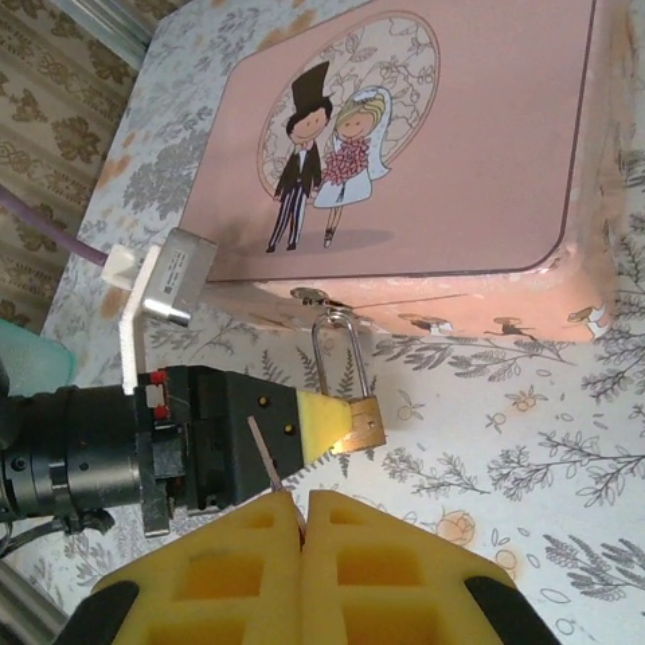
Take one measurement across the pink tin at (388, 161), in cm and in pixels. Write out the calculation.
Real size ≈ 23.4 cm
Edge pixels: (205, 154), (620, 171)
Apparent size = √((620 − 205)² + (171 − 154)²) = 415 px
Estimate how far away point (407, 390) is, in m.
0.296
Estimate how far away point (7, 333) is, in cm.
49.7
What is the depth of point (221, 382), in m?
0.230
